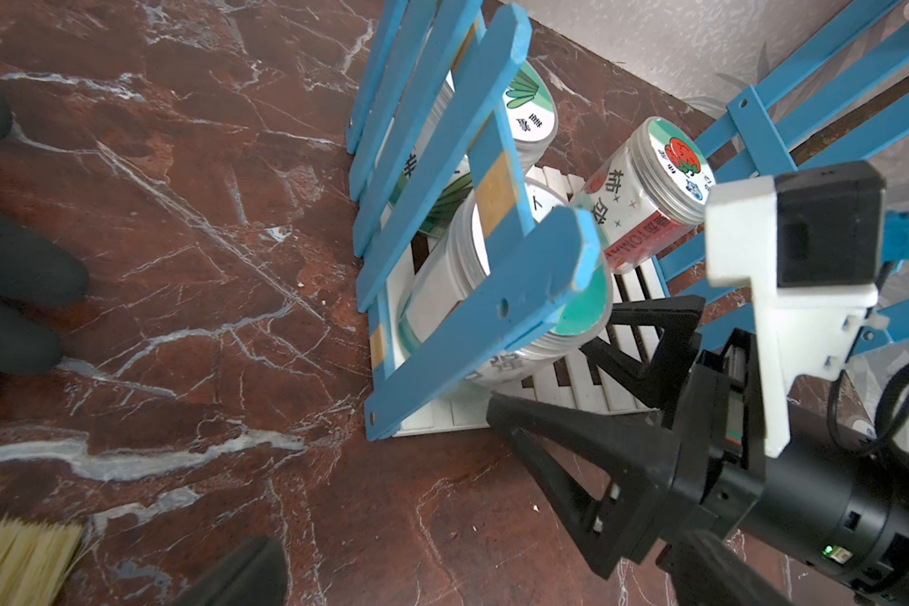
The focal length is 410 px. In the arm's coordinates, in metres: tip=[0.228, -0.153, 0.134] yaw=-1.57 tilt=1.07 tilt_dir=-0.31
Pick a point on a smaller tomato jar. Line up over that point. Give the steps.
Smaller tomato jar: at (644, 196)
Spot straight below the gripper: (345, 562)
Gap right in the image ≈ 0.158 m
Gap up in the image ≈ 0.218 m
Image right, in the arm's axes = (cos(yaw), sin(yaw)) = (cos(-1.57), sin(-1.57)) = (0.001, -1.000)
Image up, in the arm's axes = (-sin(yaw), cos(yaw)) = (1.000, 0.001)
Move = gap right × image right + gap up × image up = 0.158 × (0.001, -1.000) + 0.218 × (1.000, 0.001) = (0.218, -0.158) m
Goal = tip + move = (0.228, -0.153) + (0.218, -0.158) = (0.446, -0.311) m
Length of the move = √(0.218² + (-0.158)²) = 0.269 m
Lined up before the move (within 0.02 m)? 0.269 ≥ 0.02, so no
